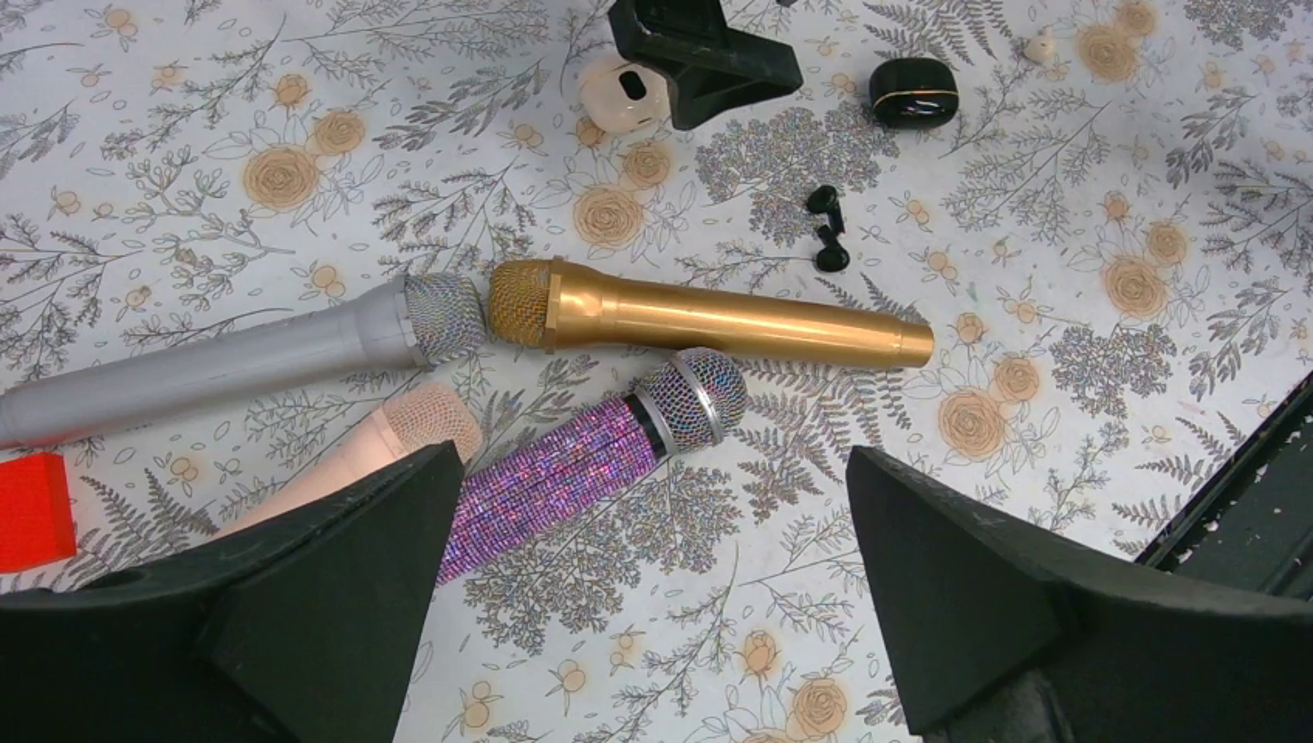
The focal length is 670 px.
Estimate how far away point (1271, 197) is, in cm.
43.6
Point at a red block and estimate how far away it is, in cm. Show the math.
Position in the image: (34, 483)
Edge pixels: (37, 454), (37, 565)
Apparent size = 565 - 454 = 111 px
Physical size ≈ 5.1 cm
Distance = focal length × physical size / apparent size = 670 × 5.1 / 111 = 30.8 cm
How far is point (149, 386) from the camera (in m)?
0.306
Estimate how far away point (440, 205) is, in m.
0.374
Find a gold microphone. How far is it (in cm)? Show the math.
Position in the image: (562, 305)
Edge pixels: (490, 300), (908, 322)
Apparent size = √((908 - 490)² + (322 - 300)²) = 419 px
Physical size ≈ 21.9 cm
Distance = focal length × physical size / apparent size = 670 × 21.9 / 419 = 35.0 cm
